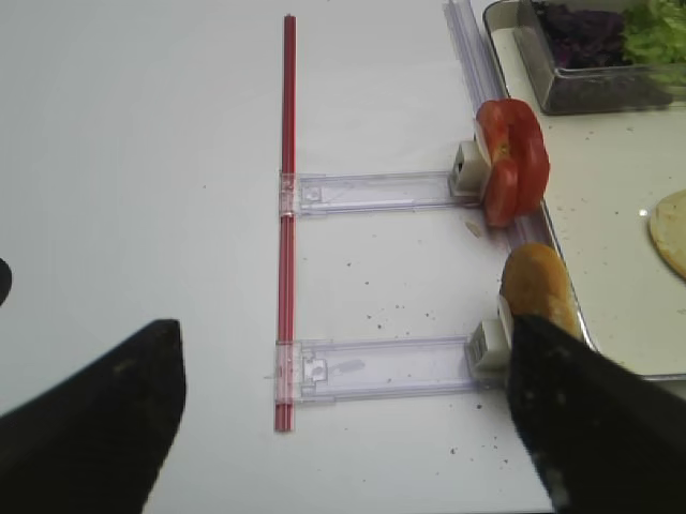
From the fingertips, the distance to the red strip comes to 21.4 centimetres.
